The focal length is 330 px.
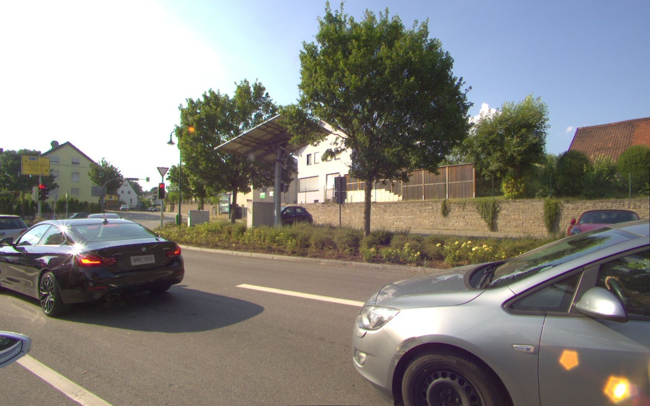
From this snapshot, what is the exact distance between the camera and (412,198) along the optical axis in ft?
91.9

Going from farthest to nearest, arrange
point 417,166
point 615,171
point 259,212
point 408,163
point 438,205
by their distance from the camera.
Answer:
point 438,205 → point 615,171 → point 259,212 → point 408,163 → point 417,166

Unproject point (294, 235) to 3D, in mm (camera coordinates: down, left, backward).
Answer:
(920, 1109, -11920)

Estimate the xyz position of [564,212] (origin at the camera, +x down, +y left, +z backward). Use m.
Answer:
(0.18, -13.05, -18.18)

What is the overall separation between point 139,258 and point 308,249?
6.52 metres

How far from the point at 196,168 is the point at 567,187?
20.6 meters

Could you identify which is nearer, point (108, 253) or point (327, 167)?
point (108, 253)

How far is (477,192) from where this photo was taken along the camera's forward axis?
27.3 m

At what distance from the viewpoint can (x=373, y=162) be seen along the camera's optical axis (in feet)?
34.2

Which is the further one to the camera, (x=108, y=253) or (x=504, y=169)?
(x=504, y=169)

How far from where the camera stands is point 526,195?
2132 cm

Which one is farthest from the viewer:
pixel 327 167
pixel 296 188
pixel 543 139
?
pixel 296 188

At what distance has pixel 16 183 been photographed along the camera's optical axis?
40.8 m

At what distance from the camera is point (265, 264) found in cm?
963

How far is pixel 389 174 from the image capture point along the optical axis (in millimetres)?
12474

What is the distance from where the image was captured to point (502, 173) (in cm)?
2518

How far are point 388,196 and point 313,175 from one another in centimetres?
1424

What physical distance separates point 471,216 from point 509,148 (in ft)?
16.1

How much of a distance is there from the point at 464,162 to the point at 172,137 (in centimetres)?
2145

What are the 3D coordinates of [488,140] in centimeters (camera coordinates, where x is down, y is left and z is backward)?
(-395, -970, -1979)

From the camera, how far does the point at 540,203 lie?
1907 centimetres

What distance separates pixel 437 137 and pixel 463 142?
1917mm
